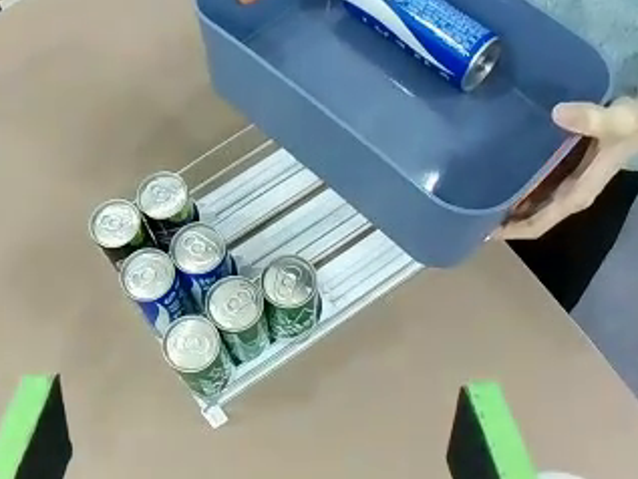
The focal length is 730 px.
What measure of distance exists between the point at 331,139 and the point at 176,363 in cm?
25.1

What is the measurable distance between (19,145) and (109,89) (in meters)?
0.140

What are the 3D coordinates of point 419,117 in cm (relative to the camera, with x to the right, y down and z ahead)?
(8.4, -10.0, 58.9)

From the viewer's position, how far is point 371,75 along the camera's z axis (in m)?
0.604

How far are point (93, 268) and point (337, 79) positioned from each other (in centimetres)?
38.1

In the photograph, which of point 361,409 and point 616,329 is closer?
point 361,409

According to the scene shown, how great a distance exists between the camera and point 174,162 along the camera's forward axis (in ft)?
2.813

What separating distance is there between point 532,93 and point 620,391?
1.202 ft

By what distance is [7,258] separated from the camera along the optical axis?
809 mm

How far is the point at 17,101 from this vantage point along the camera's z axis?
0.897m

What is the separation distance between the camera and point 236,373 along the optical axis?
29.39 inches

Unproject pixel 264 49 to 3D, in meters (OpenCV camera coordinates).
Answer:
(-0.046, -0.164, 0.609)

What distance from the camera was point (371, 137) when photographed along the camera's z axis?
58.0cm

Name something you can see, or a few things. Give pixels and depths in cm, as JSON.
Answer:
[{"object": "dispenser", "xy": [298, 210], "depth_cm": 82.5}]

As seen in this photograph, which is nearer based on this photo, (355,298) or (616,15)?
(616,15)

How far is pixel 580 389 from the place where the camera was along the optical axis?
0.748 metres

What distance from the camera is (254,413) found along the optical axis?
2.429 feet

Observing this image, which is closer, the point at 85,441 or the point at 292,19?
the point at 292,19
